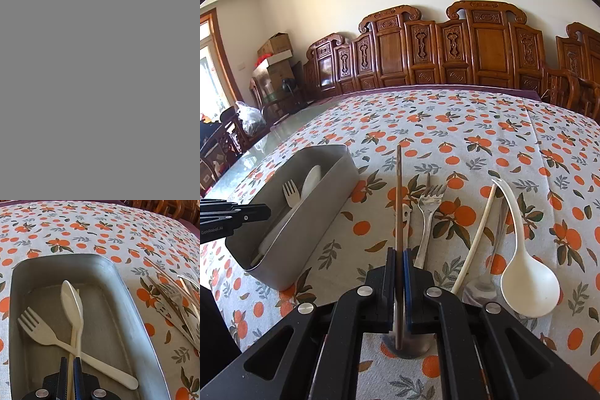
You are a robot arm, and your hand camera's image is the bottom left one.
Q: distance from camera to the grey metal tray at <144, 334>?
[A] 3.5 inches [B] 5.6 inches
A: [B]
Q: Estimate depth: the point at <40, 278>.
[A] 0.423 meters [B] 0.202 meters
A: [B]
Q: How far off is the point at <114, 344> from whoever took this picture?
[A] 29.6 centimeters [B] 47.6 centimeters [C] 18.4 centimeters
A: [C]
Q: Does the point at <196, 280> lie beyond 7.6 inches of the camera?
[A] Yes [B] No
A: [A]
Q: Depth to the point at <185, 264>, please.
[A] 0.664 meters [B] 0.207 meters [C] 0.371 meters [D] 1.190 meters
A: [C]
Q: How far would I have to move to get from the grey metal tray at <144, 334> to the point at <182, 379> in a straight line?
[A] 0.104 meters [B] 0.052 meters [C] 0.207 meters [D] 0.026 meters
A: [A]
